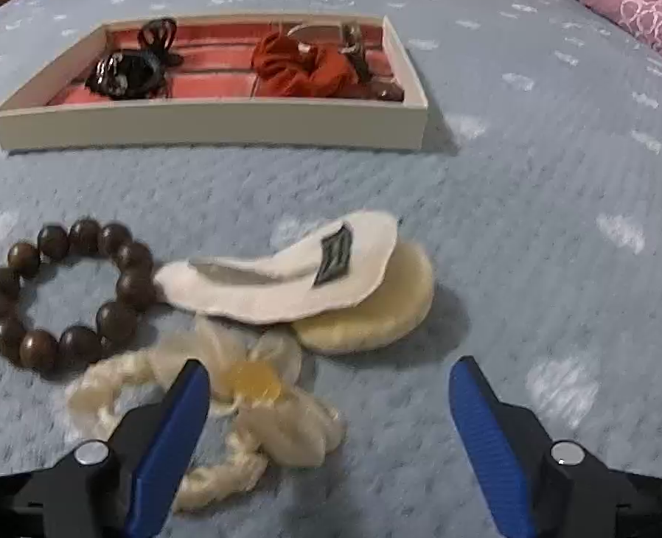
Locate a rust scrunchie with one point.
(303, 65)

